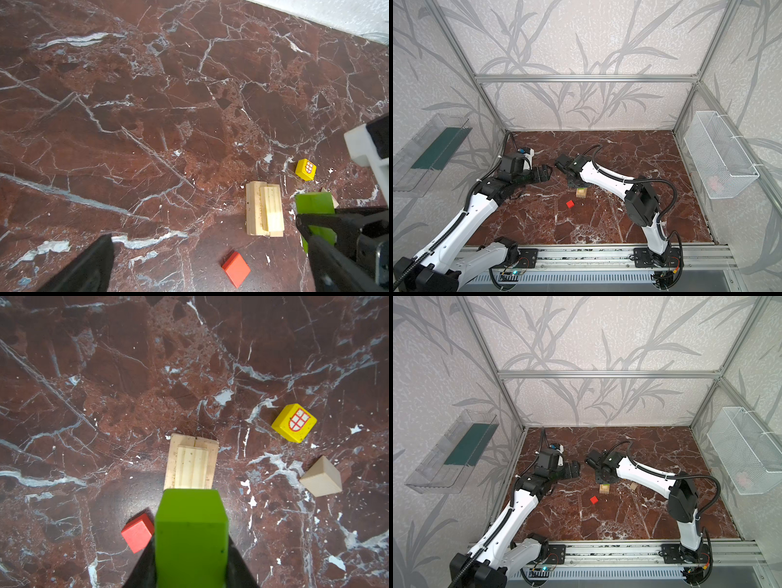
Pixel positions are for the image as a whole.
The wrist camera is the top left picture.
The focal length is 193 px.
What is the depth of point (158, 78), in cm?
33.7
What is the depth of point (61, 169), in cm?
25.3
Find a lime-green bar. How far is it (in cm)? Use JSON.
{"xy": [314, 203], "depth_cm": 22.6}
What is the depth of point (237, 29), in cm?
43.7
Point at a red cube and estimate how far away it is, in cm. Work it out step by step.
Pixel: (236, 269)
Endpoints: (227, 260), (245, 278)
Span in the image = √((245 − 227)² + (278 − 260)²) = 25 px
Physical span ≈ 3.5 cm
Depth = focal length × physical span ÷ span in the image = 193 × 3.5 ÷ 25 = 27.0 cm
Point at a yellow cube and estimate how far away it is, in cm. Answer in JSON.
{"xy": [306, 169], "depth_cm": 36.9}
